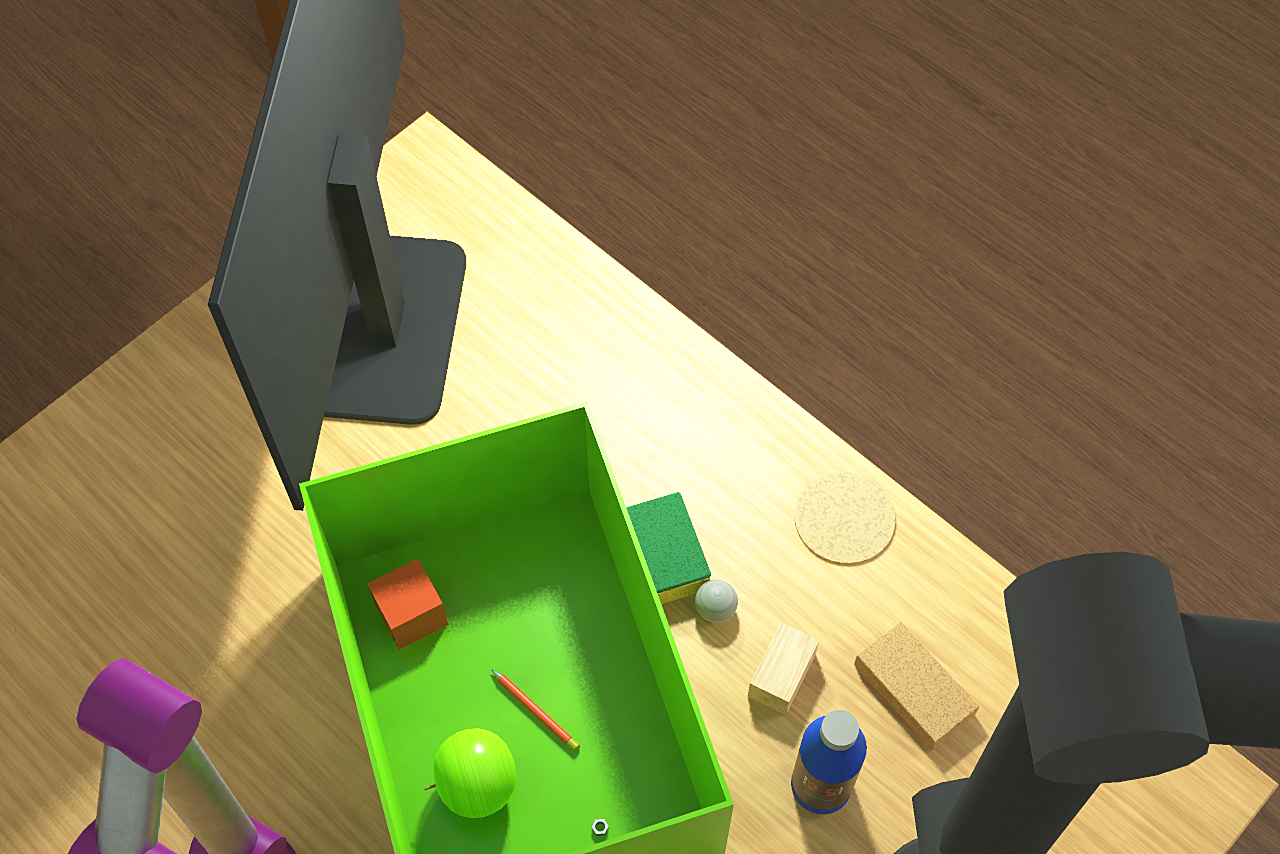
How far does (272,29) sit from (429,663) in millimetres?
1409

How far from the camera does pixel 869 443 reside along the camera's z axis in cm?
242.4

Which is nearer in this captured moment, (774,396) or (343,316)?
(343,316)

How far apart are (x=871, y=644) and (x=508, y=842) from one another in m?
0.371

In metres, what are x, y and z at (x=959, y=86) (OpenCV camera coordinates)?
(0.534, -0.569, 2.749)

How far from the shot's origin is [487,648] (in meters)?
1.519

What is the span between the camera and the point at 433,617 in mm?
1501

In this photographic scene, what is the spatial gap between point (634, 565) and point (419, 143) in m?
0.623

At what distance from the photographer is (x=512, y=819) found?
144.3 centimetres

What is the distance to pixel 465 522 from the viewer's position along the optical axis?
5.149 ft

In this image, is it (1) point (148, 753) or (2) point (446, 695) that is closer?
(1) point (148, 753)

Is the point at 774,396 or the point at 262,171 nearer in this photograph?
the point at 262,171

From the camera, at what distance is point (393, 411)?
1.632 meters

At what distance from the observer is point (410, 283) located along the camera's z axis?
1705mm

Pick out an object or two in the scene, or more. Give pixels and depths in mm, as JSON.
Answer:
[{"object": "block", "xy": [783, 668], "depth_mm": 1476}, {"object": "ball", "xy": [716, 601], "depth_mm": 1504}]

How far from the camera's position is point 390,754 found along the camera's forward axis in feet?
4.826

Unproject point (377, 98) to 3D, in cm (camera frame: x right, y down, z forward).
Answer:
(-25.6, -32.0, 160.3)

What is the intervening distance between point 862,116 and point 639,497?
131.5 cm
